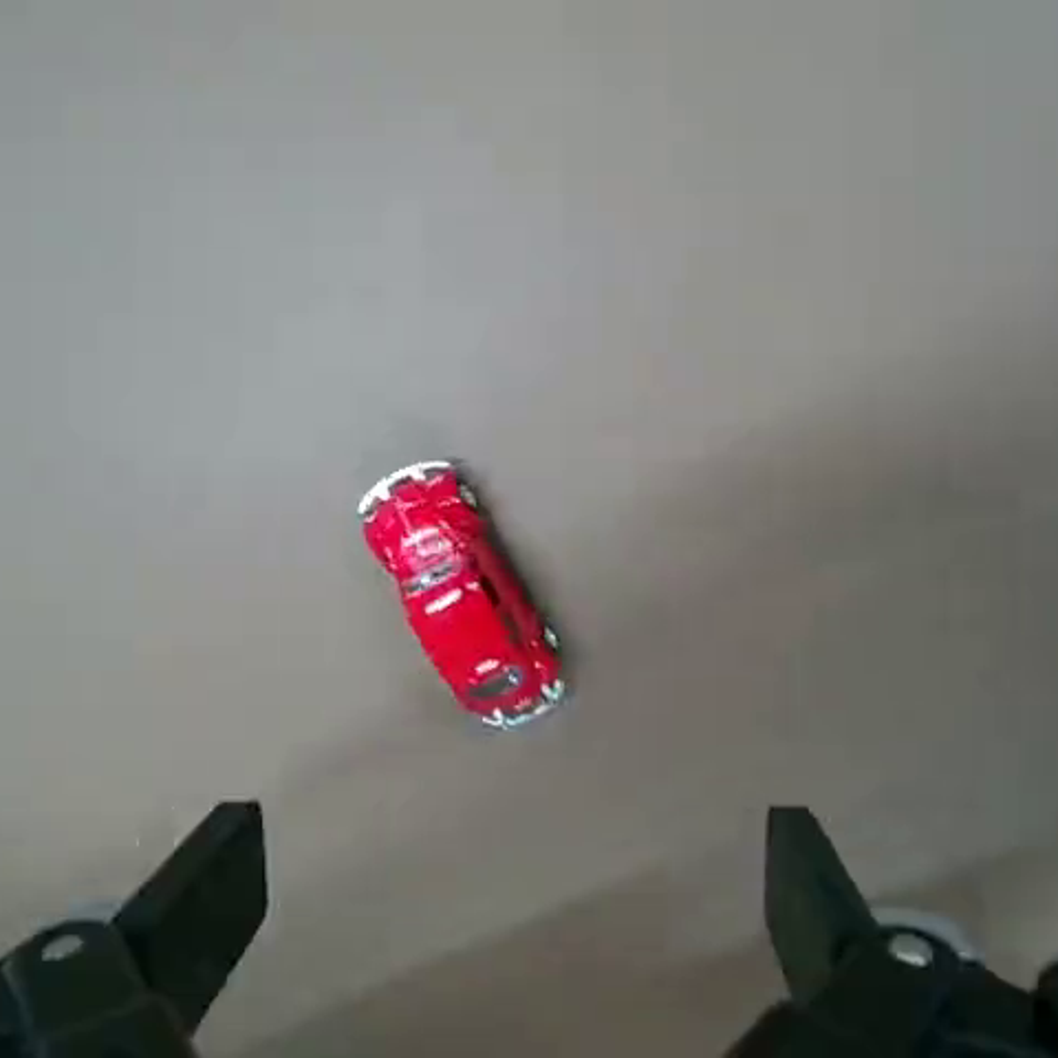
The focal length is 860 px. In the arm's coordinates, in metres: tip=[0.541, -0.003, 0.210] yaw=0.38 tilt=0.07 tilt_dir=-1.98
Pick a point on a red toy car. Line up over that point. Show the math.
Red toy car: pixel (470, 616)
Where the gripper would land: (579, 573)
Error right in the image ≈ -0.041 m
Error up in the image ≈ -0.012 m
Image right, in the arm's axes = (cos(yaw), sin(yaw)) = (cos(0.38), sin(0.38)) = (0.929, 0.371)
Image up, in the arm's axes = (-sin(yaw), cos(yaw)) = (-0.371, 0.929)
Move = error right · image right + error up · image up = -0.041 · (0.929, 0.371) + (-0.012) · (-0.371, 0.929) = (-0.034, -0.026) m
Target = tip + move = (0.541, -0.003) + (-0.034, -0.026) = (0.507, -0.029) m
Length of the move = √((-0.034)² + (-0.026)²) = 0.043 m
Lined up before moving (within 0.02 m)? 0.043 ≥ 0.02, so no
